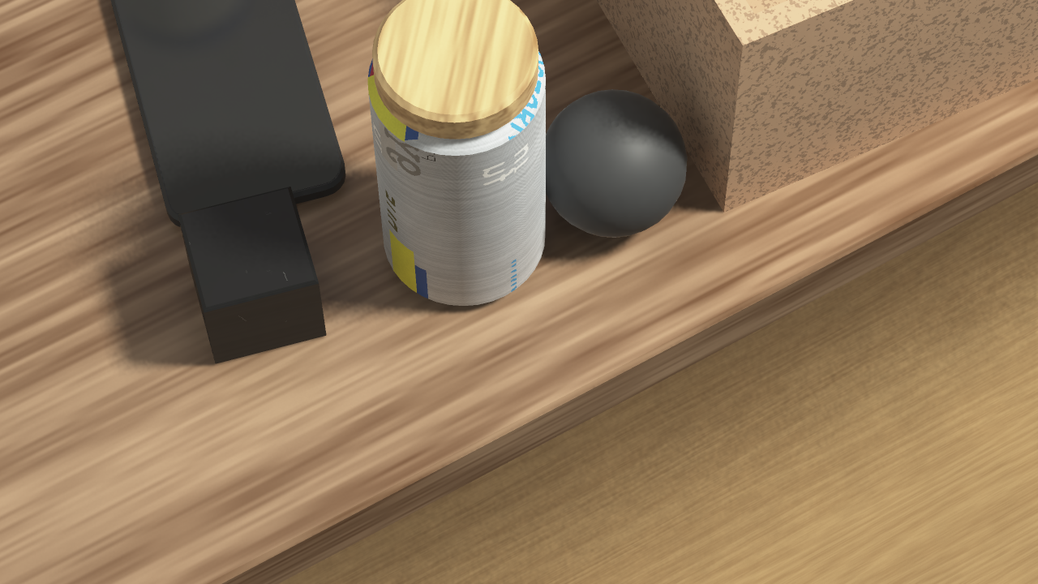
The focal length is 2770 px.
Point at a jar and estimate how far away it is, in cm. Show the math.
Location: (460, 147)
Edges: (375, 152), (545, 152)
Size in pixels = 545 - 375 = 170 px
True size ≈ 6.3 cm
Depth = focal length × true size / size in pixels = 2770 × 6.3 / 170 = 102.7 cm
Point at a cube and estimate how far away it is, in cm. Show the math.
Location: (253, 274)
Edges: (235, 200), (273, 349)
Size in pixels = √((273 - 235)² + (349 - 200)²) = 154 px
True size ≈ 6.1 cm
Depth = focal length × true size / size in pixels = 2770 × 6.1 / 154 = 109.7 cm
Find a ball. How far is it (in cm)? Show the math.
Location: (614, 163)
Edges: (616, 90), (616, 237)
Size in pixels = 237 - 90 = 147 px
True size ≈ 5.7 cm
Depth = focal length × true size / size in pixels = 2770 × 5.7 / 147 = 107.4 cm
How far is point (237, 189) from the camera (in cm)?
111.2
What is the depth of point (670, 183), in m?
1.07
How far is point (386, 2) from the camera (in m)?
1.17
